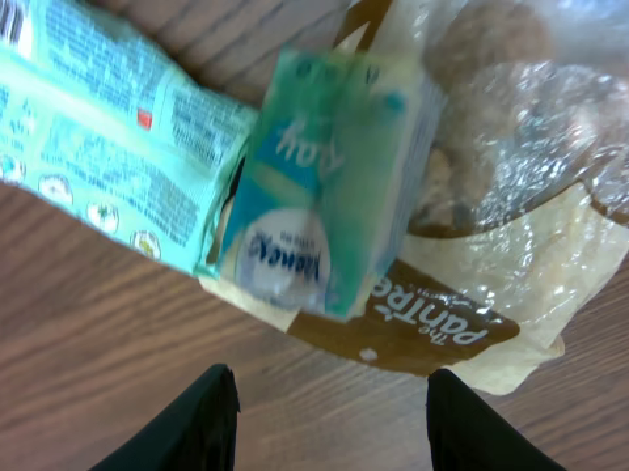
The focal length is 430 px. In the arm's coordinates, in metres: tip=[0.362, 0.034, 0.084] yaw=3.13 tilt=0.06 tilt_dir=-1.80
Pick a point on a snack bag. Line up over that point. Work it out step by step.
Snack bag: at (556, 172)
Where the gripper would land: (341, 317)
Offset right in the image ~ 0.069 m
Offset up in the image ~ 0.037 m
Image right, in the arm's axes = (cos(yaw), sin(yaw)) = (cos(3.13), sin(3.13)) = (-1.000, 0.012)
Image up, in the arm's axes = (-sin(yaw), cos(yaw)) = (-0.012, -1.000)
Move = offset right * image right + offset up * image up = 0.069 * (-1.000, 0.012) + 0.037 * (-0.012, -1.000) = (-0.069, -0.036) m
Target = tip + move = (0.362, 0.034) + (-0.069, -0.036) = (0.293, -0.002) m
Distance to move = sqrt((-0.069)**2 + (-0.036)**2) = 0.078 m
Lined up already (within 0.02 m)? 0.078 >= 0.02, so no
